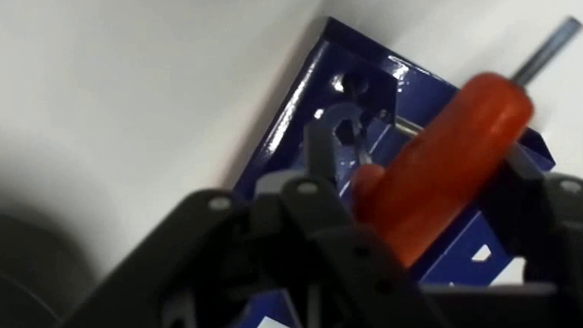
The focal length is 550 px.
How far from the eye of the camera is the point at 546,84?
10.97 inches

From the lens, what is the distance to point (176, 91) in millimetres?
319

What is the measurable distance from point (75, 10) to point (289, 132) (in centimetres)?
13.5

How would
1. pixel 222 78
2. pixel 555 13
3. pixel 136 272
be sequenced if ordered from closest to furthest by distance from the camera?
pixel 136 272, pixel 555 13, pixel 222 78

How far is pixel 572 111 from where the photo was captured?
0.931 ft

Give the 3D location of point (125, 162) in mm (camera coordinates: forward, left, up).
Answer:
(349, 102, 1)

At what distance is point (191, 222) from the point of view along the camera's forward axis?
110mm

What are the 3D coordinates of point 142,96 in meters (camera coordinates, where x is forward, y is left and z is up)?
(0.324, 0.086, 0.039)

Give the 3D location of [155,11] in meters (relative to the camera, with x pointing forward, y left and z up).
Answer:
(0.297, 0.073, 0.082)

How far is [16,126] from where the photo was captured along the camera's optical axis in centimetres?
34.6

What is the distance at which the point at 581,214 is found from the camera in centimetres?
10.8

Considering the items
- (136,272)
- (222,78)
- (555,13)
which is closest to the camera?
(136,272)

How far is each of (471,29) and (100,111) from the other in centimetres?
21.6

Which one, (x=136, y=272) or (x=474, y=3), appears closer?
(x=136, y=272)

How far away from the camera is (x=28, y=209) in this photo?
0.377 m

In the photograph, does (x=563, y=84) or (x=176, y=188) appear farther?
(x=176, y=188)

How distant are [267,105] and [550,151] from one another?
15.8 centimetres

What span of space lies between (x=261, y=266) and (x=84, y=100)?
25.0 centimetres

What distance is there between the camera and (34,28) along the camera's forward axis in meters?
0.313

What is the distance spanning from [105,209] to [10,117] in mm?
80

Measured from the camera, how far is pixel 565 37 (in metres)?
0.266

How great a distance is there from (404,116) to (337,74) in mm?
43

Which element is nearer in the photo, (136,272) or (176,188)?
(136,272)
